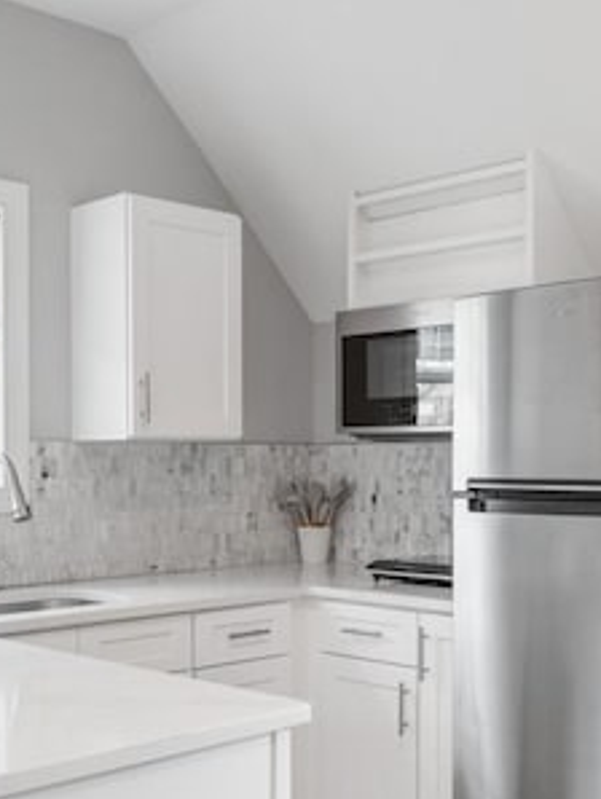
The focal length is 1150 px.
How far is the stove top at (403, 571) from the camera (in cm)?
359.2
